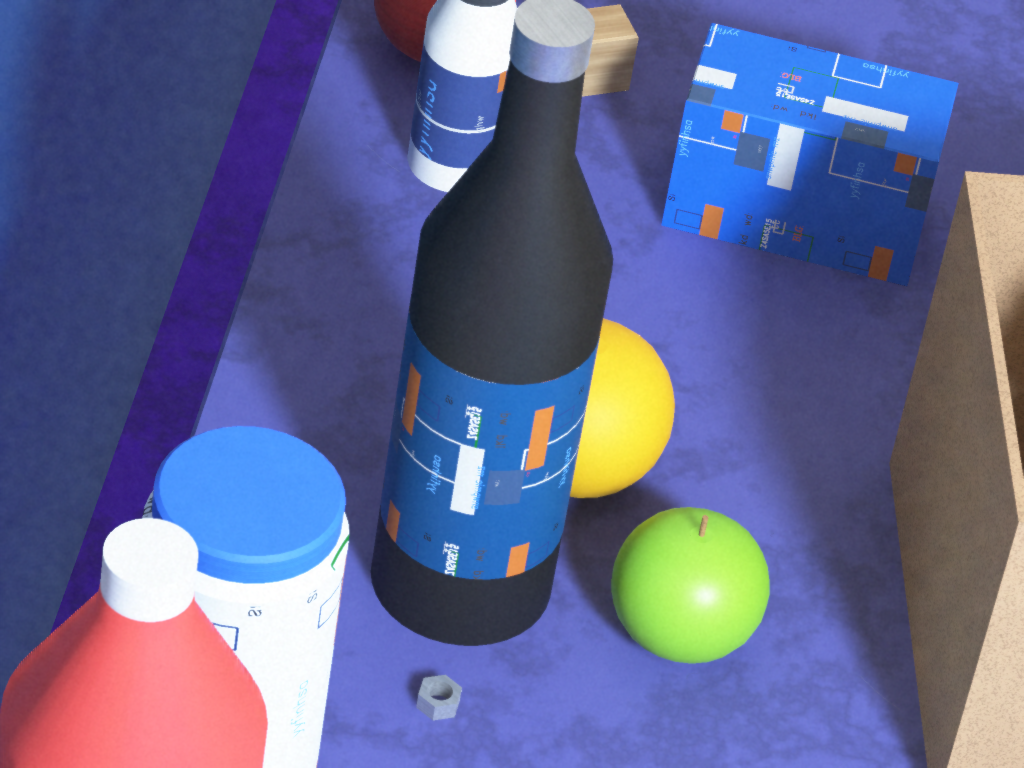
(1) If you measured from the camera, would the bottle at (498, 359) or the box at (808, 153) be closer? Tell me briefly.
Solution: The bottle.
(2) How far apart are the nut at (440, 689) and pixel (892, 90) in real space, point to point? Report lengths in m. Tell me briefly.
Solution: Approximately 0.38 m.
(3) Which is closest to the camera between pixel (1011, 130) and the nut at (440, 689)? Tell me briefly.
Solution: The nut at (440, 689) is in front.
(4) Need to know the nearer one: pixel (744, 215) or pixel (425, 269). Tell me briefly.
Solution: The nearer one is pixel (425, 269).
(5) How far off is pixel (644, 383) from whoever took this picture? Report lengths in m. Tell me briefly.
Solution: The depth is 1.83 m.
